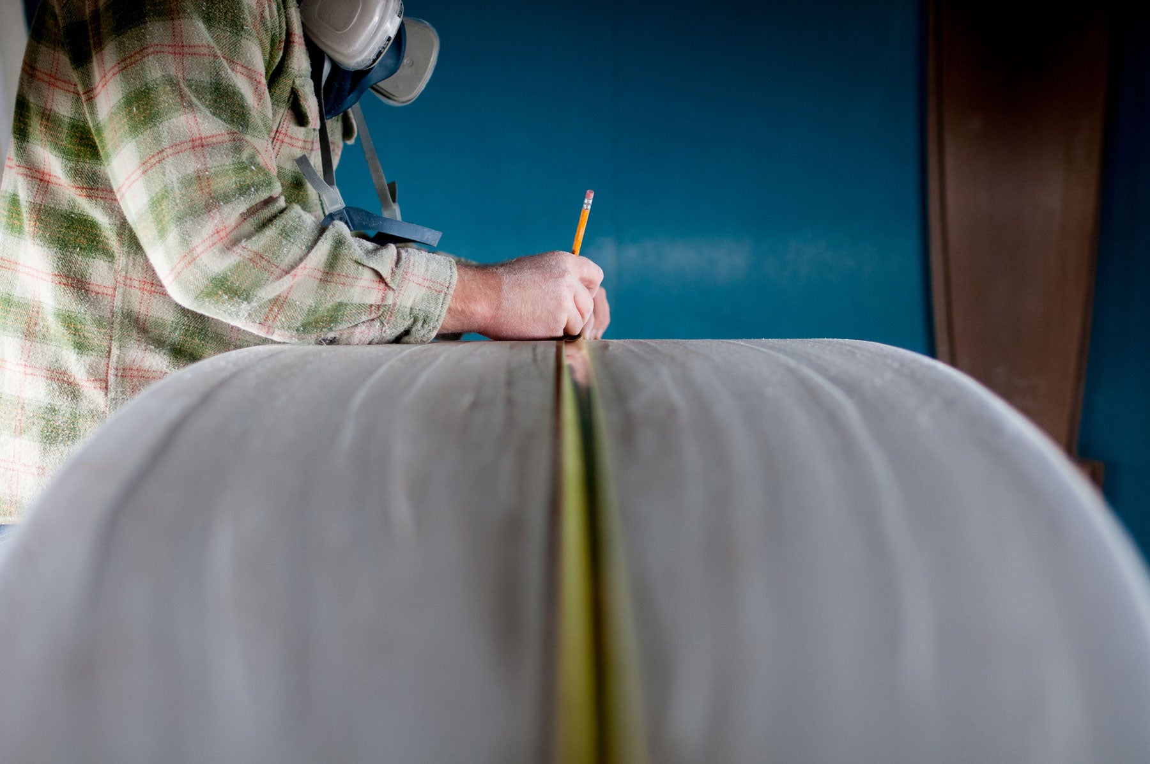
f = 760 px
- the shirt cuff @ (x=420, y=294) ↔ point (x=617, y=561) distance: 38.3 cm
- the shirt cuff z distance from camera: 58.0 cm
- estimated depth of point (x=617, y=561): 24.2 cm
